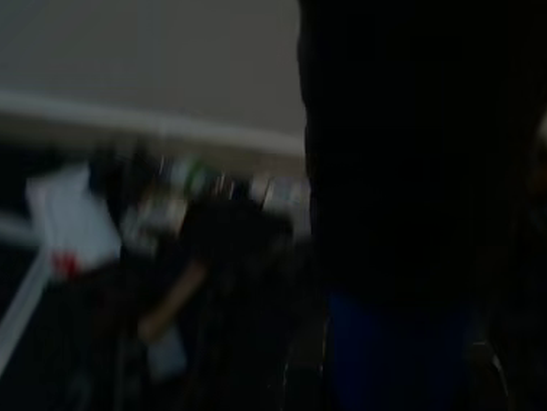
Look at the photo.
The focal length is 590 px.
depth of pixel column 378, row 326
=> It's roughly 2.4 in from the lens.
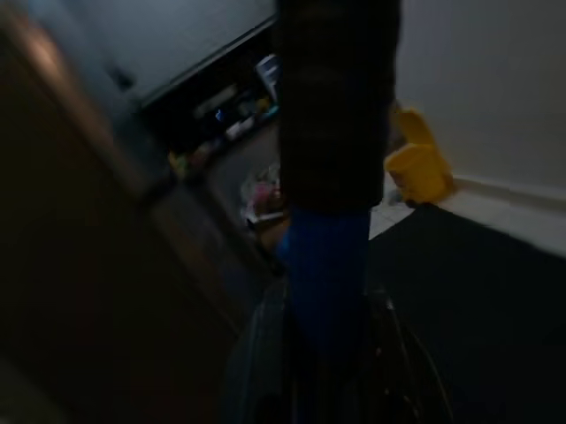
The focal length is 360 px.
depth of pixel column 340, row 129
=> It's roughly 2.5 in from the lens.
